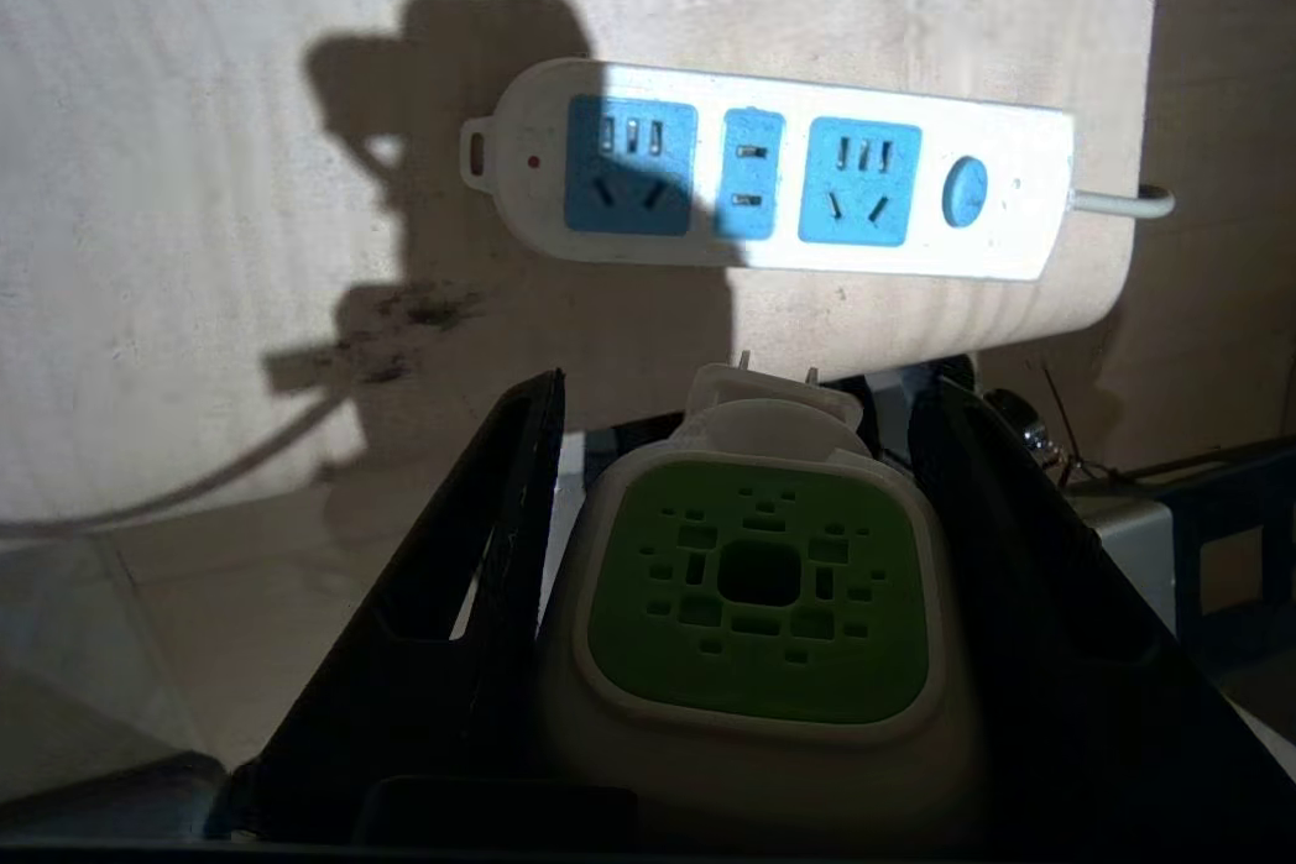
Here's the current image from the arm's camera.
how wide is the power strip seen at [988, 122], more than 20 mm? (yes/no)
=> yes
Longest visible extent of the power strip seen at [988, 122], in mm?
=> 185 mm
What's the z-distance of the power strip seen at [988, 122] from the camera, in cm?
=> 23.7 cm
